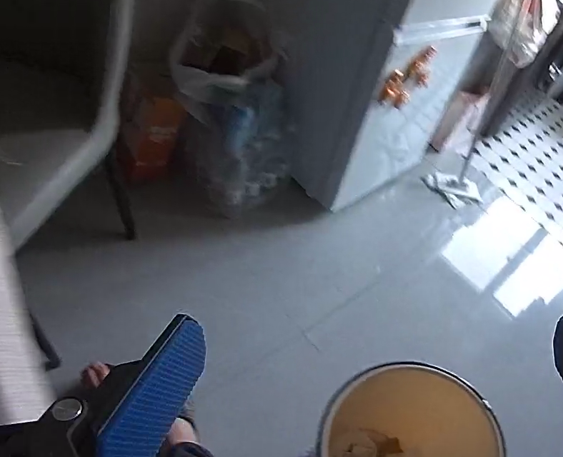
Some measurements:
[request] How far apart, point to point, are the grey chair near (x=56, y=23) and the spot at (x=384, y=352)?
[A] 63.9 cm
[B] 99.9 cm
[reply] B
[request] Along the viewing direction, how far away is the spot at (x=414, y=195)?
[A] 137.4 cm
[B] 83.5 cm
[reply] A
[request] The grey chair near (x=56, y=23) — depth?
[A] 67.8 cm
[B] 145.0 cm
[reply] A
[request] Which one is more distant from the lens: the spot at (x=384, y=352) or the mop near (x=456, y=181)?
[A] the mop near (x=456, y=181)
[B] the spot at (x=384, y=352)
[reply] A
[request] In this image, is the spot at (x=353, y=156) over 50 cm away from the camera?
[A] No
[B] Yes
[reply] B
[request] What depth does the camera see the spot at (x=36, y=116) at?
[A] 67.0 cm
[B] 39.9 cm
[C] 112.5 cm
[reply] A
[request] Is it more than 50 cm from the camera to the spot at (x=186, y=77)?
[A] No
[B] Yes
[reply] B
